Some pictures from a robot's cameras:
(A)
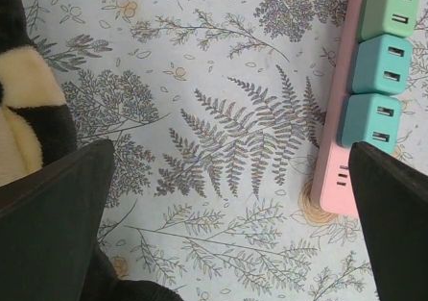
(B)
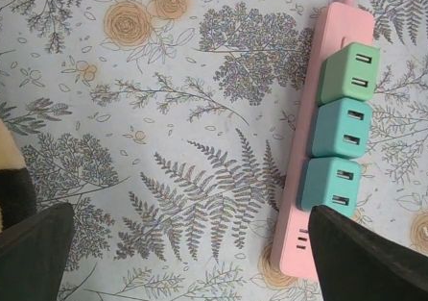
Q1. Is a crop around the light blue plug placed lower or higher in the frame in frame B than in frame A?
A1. Lower

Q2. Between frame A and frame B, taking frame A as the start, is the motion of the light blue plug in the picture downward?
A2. Yes

